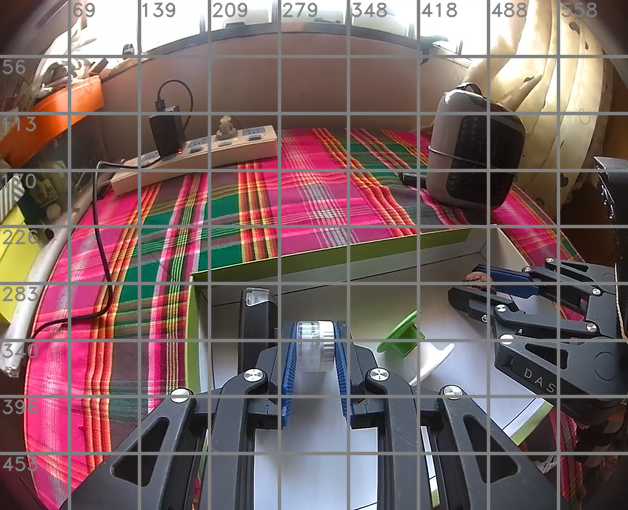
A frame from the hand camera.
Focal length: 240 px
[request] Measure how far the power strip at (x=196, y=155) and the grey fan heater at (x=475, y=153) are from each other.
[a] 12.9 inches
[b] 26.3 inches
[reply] [a] 12.9 inches
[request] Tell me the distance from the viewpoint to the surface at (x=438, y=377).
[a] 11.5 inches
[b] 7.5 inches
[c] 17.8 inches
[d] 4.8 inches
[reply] [d] 4.8 inches
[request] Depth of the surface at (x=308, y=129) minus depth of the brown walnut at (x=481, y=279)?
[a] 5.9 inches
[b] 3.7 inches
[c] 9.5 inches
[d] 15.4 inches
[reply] [c] 9.5 inches
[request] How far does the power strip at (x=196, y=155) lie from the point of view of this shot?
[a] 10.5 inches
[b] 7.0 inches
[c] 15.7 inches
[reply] [a] 10.5 inches
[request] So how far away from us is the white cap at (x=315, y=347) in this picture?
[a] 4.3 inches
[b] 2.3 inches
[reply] [a] 4.3 inches
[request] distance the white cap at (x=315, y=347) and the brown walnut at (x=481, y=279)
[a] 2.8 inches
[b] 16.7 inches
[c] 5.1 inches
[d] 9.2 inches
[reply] [c] 5.1 inches
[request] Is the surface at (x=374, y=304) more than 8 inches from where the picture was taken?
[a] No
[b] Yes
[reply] [a] No
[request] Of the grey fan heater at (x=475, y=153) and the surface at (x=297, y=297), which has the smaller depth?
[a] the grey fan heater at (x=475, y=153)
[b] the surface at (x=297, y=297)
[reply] [b] the surface at (x=297, y=297)
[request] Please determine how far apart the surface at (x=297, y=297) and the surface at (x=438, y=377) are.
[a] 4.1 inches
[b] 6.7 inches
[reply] [a] 4.1 inches
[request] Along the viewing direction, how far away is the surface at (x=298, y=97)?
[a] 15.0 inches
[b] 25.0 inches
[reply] [a] 15.0 inches
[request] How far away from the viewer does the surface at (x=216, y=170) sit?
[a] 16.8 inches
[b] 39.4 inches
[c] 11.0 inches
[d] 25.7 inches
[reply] [c] 11.0 inches
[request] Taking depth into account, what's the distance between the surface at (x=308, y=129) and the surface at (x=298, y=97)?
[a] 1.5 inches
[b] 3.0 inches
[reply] [b] 3.0 inches
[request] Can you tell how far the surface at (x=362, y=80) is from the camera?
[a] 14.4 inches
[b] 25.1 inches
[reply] [a] 14.4 inches
